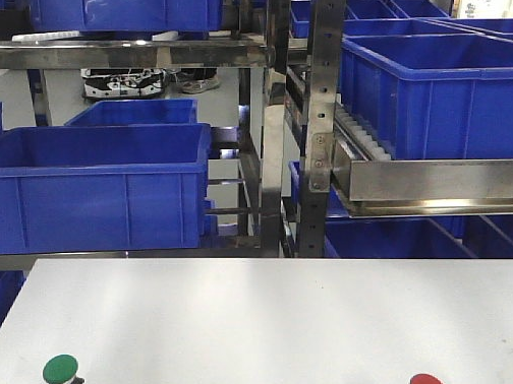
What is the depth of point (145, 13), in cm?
119.6
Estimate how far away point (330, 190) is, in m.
0.965
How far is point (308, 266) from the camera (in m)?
0.843
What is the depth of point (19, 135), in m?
1.219
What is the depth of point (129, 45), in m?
0.817
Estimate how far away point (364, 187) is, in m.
0.817
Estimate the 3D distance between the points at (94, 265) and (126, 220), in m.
0.115
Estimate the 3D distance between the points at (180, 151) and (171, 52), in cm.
45.5
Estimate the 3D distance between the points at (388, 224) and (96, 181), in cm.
87.9
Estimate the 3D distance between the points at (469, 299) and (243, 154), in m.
0.956
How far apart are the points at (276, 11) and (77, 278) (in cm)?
54.0
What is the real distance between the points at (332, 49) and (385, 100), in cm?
14.4
